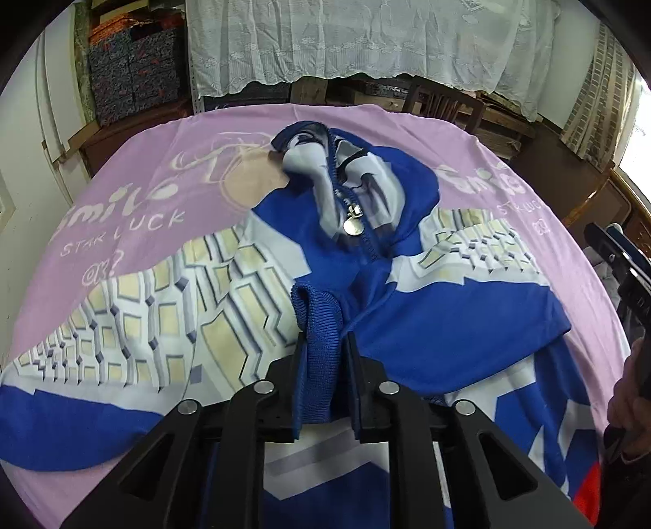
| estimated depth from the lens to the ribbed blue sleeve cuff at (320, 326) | 11.6 cm. |
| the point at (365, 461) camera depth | 11.1 cm. |
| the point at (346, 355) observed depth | 10.5 cm. |
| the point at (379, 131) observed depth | 40.4 cm. |
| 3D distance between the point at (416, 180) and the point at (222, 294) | 20.4 cm. |
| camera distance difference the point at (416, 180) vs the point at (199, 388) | 10.2 cm. |
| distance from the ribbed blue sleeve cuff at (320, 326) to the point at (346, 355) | 1.9 cm. |
